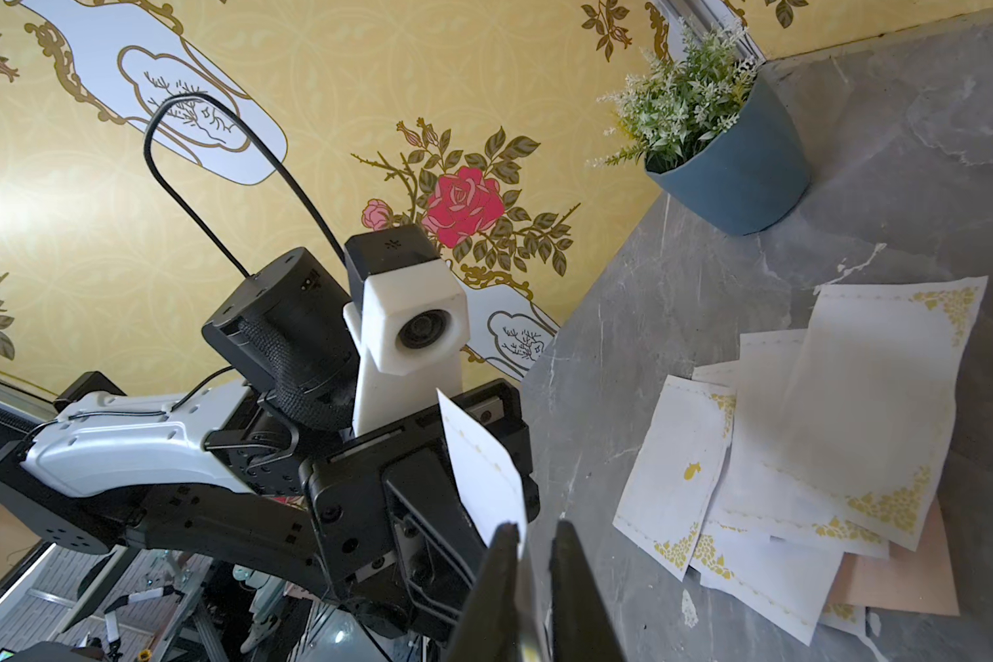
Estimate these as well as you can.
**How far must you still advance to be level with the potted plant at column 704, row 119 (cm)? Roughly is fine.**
The potted plant at column 704, row 119: 35 centimetres.

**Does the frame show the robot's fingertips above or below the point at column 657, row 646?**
In the frame, the robot's fingertips are above the point at column 657, row 646.

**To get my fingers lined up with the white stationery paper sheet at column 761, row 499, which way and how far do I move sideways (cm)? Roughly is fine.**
16 centimetres right or so.

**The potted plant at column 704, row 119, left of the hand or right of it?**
Right, judging by the image.

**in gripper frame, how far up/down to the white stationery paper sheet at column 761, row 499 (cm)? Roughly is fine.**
It's 17 centimetres down.

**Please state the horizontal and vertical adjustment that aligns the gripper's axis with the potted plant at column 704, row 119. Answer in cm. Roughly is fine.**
You'd move 16 centimetres right and 4 centimetres up.

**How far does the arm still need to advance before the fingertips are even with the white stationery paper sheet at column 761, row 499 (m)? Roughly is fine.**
About 0.15 metres.

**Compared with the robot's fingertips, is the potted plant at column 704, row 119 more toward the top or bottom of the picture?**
The potted plant at column 704, row 119 is closer to the top edge than the robot's fingertips.

